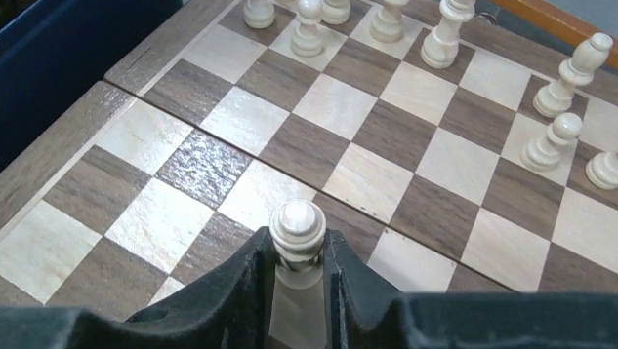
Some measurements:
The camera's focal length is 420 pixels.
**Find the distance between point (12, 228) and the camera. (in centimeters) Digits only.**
15.9

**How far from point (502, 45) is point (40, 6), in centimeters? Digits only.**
22.0

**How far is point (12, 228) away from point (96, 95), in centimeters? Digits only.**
6.7

